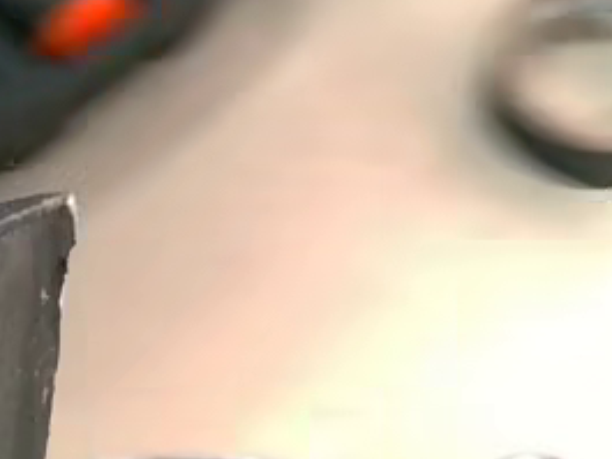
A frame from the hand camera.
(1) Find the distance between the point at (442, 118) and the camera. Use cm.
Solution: Around 21.1 cm.
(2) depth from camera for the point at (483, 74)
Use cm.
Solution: Its depth is about 21.6 cm.
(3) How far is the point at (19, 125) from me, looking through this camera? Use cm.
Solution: 19.1 cm or so.
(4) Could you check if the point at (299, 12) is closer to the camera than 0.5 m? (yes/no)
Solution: yes
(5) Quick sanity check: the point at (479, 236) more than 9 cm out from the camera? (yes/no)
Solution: yes
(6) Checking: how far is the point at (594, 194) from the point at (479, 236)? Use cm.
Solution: Approximately 2.8 cm.
